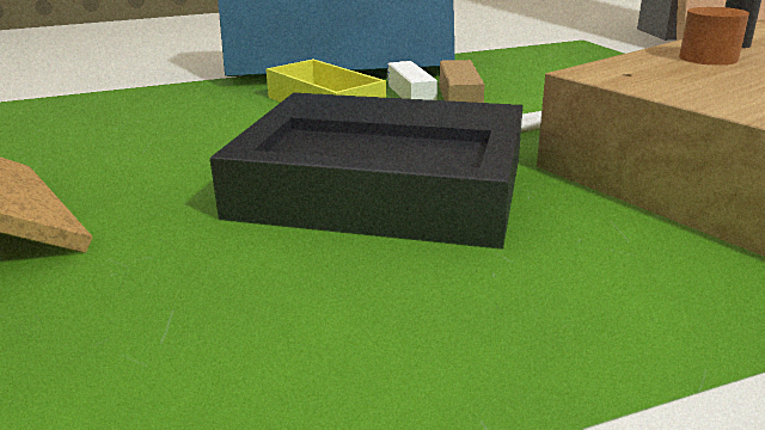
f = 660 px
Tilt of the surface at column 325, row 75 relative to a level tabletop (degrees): 90
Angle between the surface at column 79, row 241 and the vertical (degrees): 0
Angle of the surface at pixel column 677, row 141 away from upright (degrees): 0
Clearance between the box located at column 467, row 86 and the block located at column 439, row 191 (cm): 6.7
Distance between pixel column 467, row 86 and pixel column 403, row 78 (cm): 4.7
